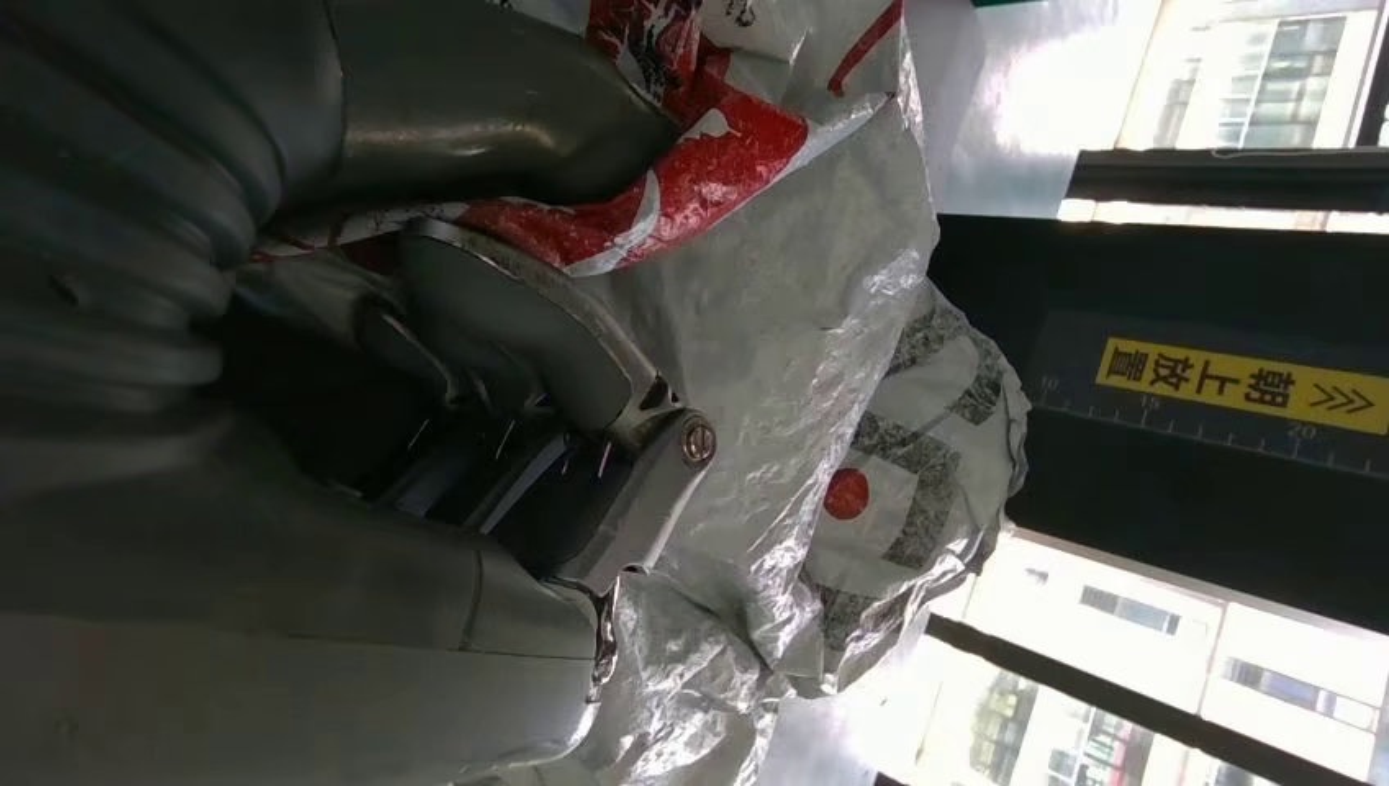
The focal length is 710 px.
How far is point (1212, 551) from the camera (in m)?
0.23
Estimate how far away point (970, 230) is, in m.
0.31
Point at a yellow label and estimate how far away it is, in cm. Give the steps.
Pixel: (1329, 397)
Edge pixels: (1241, 410), (1250, 357)
Apparent size = sqrt((1250 - 1241)^2 + (410 - 357)^2) = 54 px
Physical size: about 1.9 cm
Distance from the camera = focal length * physical size / apparent size = 710 * 1.9 / 54 = 25.0 cm
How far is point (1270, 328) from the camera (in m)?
0.24
